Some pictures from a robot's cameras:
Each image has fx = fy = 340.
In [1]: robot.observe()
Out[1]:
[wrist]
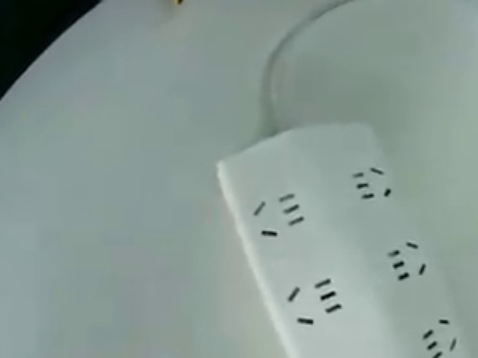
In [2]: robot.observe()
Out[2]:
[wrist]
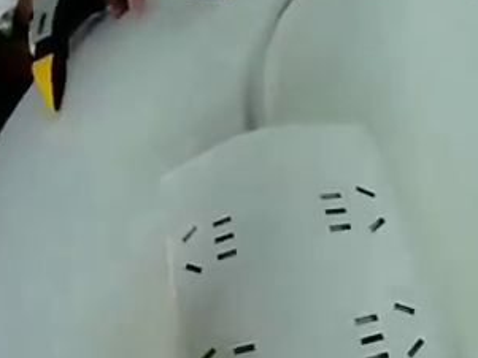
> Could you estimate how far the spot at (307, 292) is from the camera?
Depth: 9.8 centimeters.
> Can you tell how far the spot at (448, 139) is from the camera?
It's about 14.9 centimeters away.
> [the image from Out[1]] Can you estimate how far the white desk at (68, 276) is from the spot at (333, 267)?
I'd say 15.6 centimeters.
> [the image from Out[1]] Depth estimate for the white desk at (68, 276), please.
Close to 18.2 centimeters.
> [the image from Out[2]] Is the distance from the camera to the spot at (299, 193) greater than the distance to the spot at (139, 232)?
no
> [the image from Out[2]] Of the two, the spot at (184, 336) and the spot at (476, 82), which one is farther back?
The spot at (476, 82) is farther.
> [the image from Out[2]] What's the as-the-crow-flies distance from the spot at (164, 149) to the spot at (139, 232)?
Approximately 4.9 centimeters.
